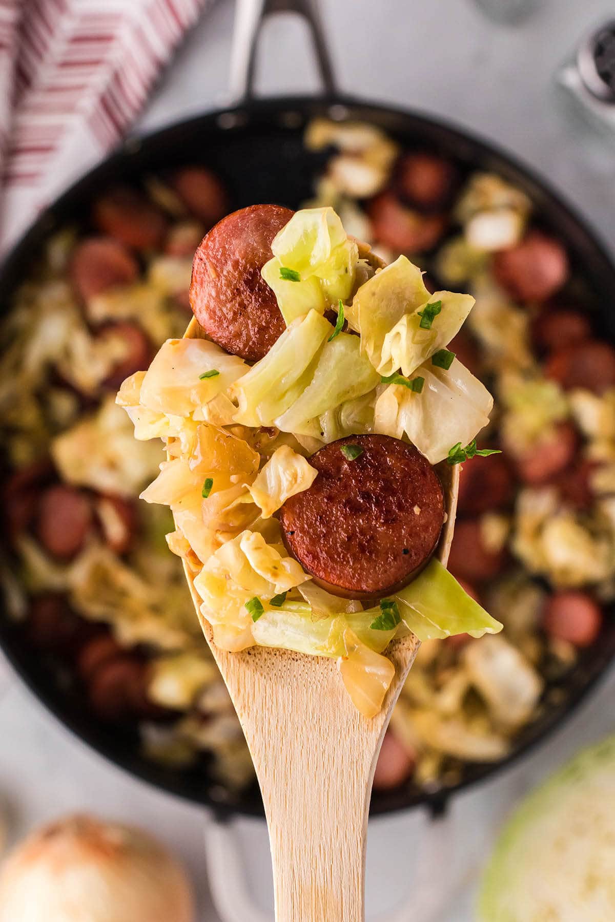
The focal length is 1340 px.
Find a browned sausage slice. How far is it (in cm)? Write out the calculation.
Pixel: (366, 516)
Endpoints: (318, 583), (414, 448)
Size in the image = sqrt((414 - 318)^2 + (583 - 448)^2) = 166 px
Physical size: about 3.5 cm
Depth = focal length * physical size / size in the image = 1340 * 3.5 / 166 = 28.3 cm
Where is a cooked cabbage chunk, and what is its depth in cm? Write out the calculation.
Pixel: (404, 318)
Endpoints: (351, 326), (471, 307)
Size in the image = sqrt((471 - 351)^2 + (326 - 307)^2) = 121 px
Physical size: about 2.5 cm
Depth = focal length * physical size / size in the image = 1340 * 2.5 / 121 = 27.7 cm
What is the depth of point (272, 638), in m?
0.301
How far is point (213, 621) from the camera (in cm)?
29.8
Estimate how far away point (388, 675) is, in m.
0.300
